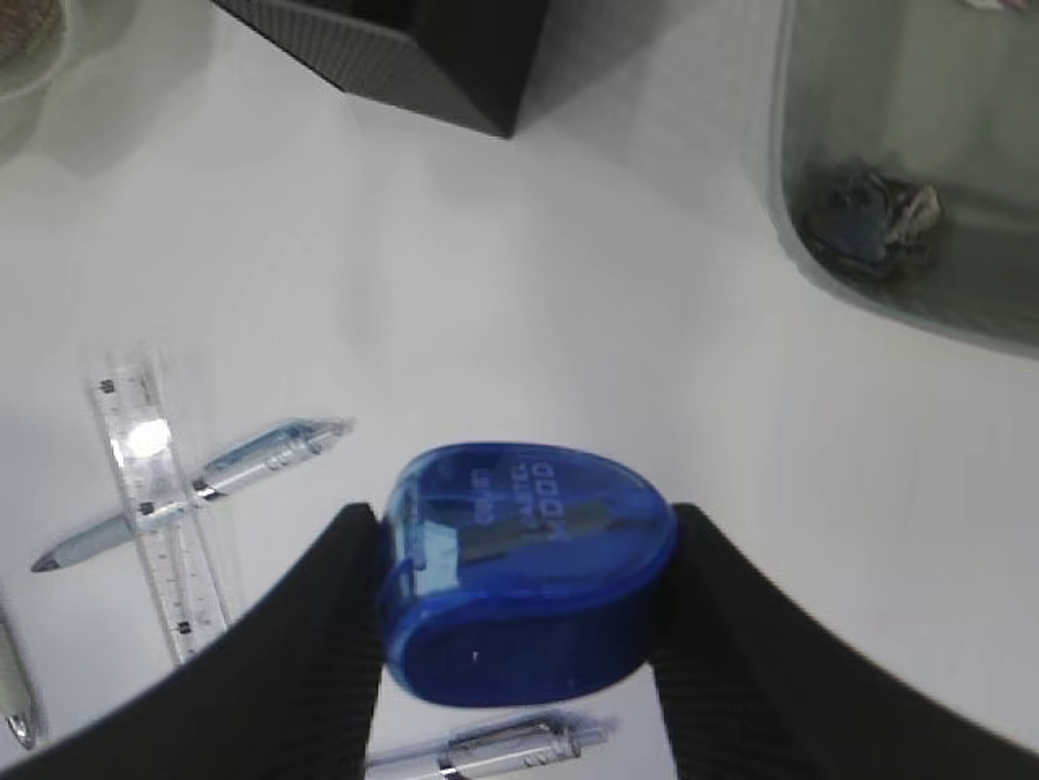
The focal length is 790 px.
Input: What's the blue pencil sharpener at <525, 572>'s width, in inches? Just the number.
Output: 1.3
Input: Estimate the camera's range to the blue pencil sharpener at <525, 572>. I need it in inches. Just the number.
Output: 3.9
